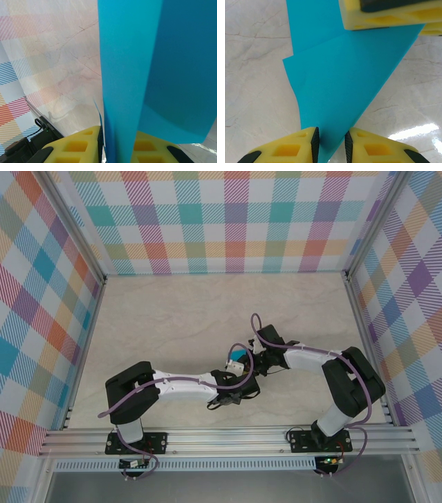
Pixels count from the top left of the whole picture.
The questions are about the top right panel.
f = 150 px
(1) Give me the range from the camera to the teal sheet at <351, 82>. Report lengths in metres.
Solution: 0.101 metres.
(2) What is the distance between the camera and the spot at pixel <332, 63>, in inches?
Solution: 4.2 inches.
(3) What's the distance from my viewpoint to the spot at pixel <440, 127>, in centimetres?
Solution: 10.8 centimetres.
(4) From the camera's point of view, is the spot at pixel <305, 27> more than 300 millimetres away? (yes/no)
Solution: No.
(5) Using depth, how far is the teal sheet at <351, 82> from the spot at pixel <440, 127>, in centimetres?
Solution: 7.3 centimetres.
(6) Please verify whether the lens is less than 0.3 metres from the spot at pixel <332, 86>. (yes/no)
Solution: Yes.
